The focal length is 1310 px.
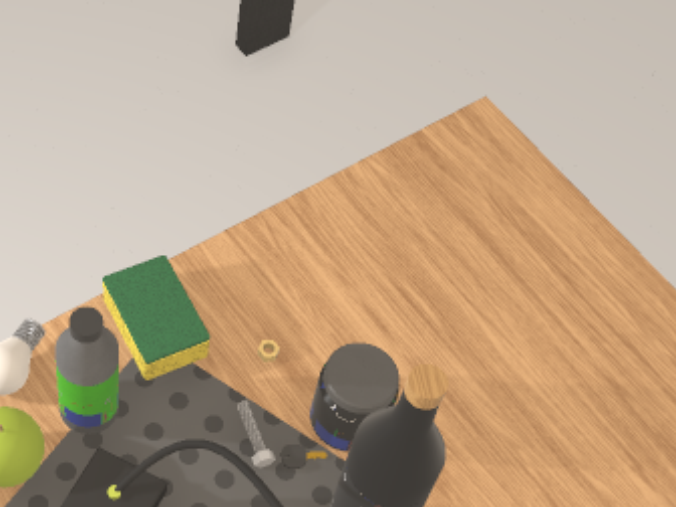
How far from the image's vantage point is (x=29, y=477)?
3.910 ft

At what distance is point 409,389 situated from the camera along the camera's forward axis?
3.251 feet

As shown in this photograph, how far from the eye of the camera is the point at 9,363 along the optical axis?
122.9cm

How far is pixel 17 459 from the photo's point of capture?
116.4 cm

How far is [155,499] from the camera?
1200 mm

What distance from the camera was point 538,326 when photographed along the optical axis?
4.591 feet

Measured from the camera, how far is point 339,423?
1237mm

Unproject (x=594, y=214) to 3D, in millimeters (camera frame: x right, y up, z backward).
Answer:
(280, 42, -1494)

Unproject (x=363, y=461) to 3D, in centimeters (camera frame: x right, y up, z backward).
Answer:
(2.0, -16.9, -106.9)

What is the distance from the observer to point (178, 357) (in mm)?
1286

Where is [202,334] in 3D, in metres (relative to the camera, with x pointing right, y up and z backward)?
(-0.134, -0.081, -1.288)

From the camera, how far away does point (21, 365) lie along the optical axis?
1238mm
